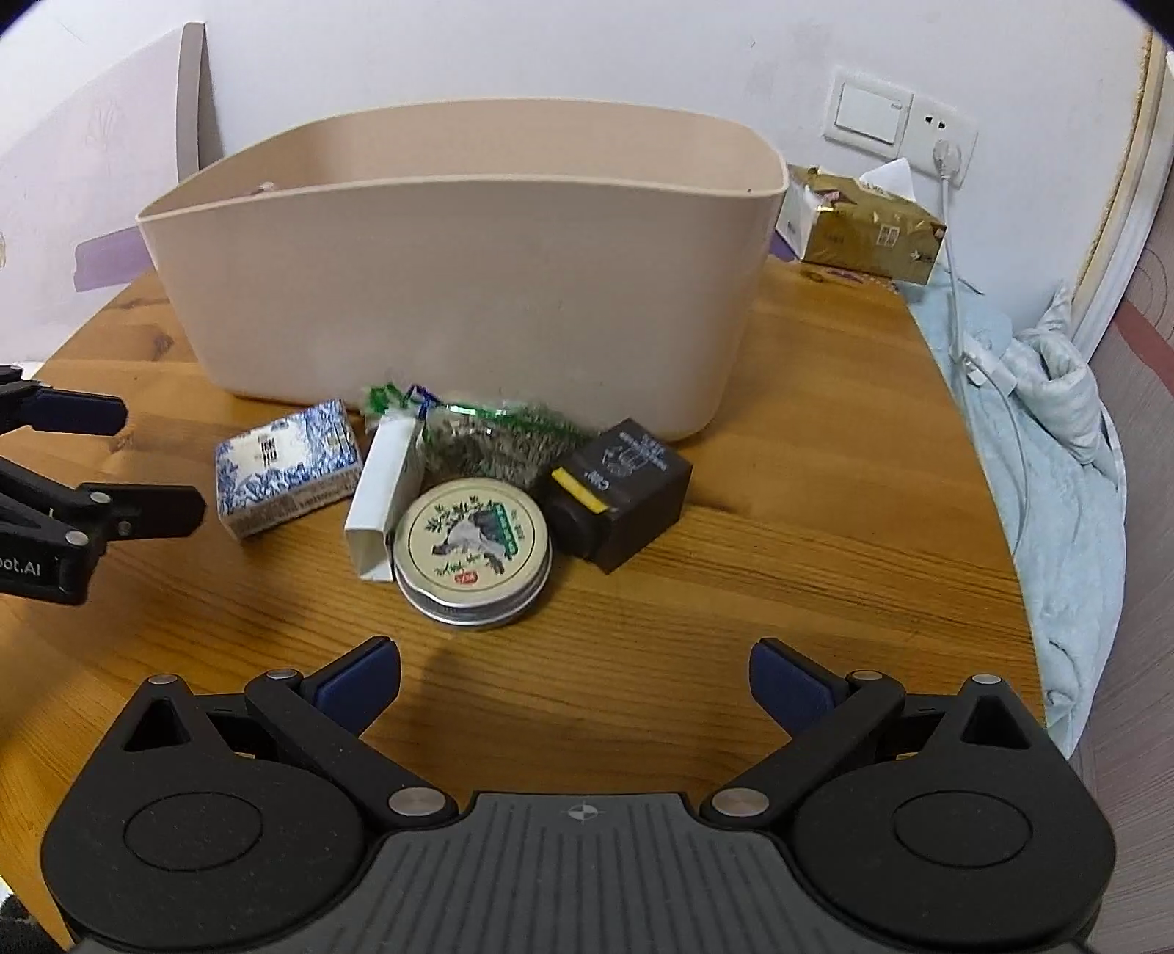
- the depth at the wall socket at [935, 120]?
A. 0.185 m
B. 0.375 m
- B
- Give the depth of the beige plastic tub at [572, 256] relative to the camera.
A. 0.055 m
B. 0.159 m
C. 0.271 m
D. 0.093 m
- B
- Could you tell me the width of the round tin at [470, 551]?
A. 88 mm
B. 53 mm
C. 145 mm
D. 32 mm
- B
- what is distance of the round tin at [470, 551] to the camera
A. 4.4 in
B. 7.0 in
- B
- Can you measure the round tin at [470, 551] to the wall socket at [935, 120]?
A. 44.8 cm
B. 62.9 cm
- B
